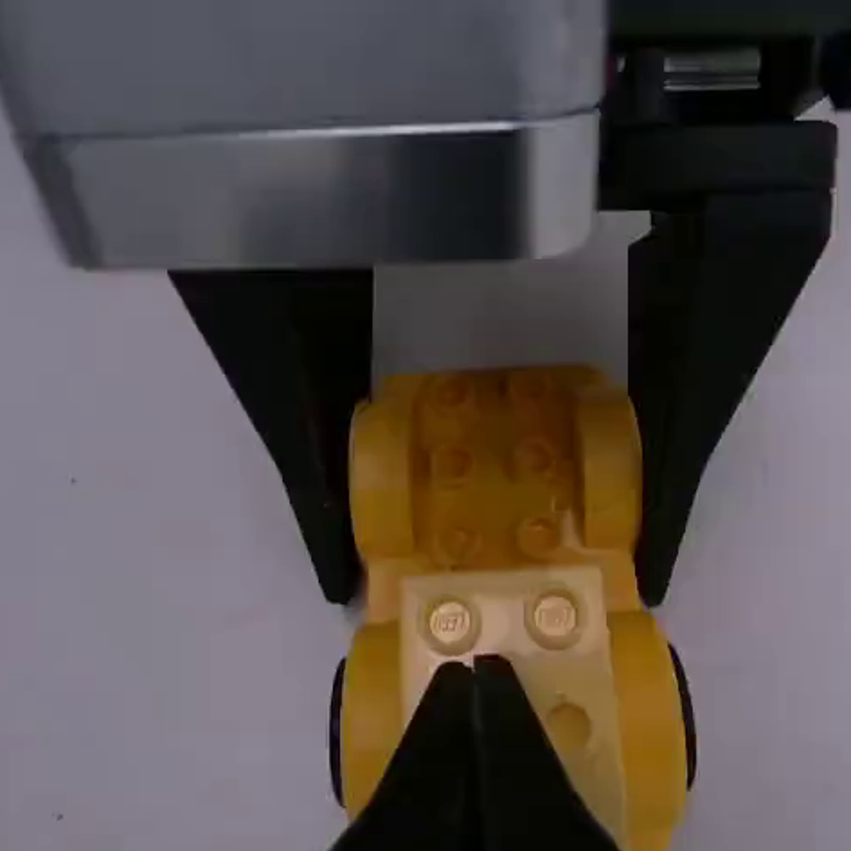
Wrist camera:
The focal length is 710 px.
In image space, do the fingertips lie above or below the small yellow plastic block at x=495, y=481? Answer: below
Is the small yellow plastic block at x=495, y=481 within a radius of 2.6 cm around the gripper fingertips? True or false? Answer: false
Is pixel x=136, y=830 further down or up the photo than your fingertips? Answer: down
